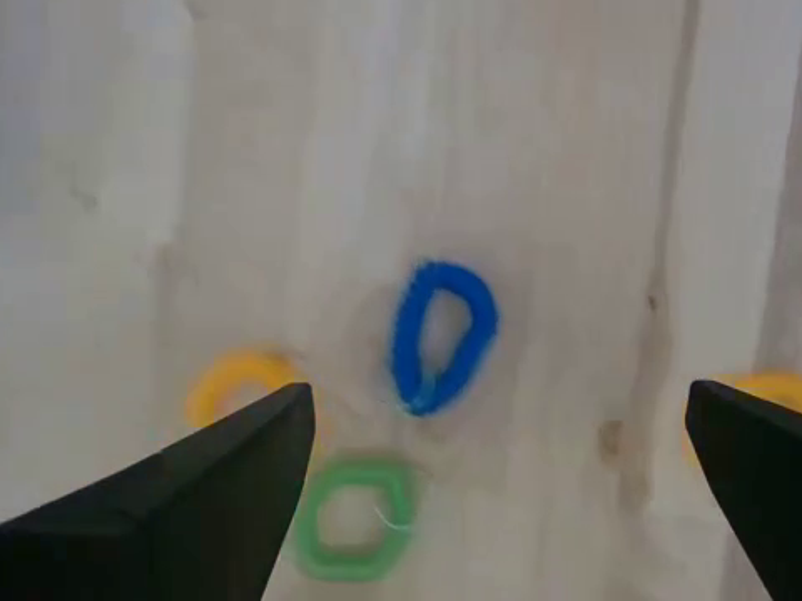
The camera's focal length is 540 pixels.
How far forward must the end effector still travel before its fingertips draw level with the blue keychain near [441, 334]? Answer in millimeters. 97 mm.
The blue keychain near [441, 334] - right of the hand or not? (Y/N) N.
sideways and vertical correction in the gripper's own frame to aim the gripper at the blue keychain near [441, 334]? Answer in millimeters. 12 mm left, 27 mm down.
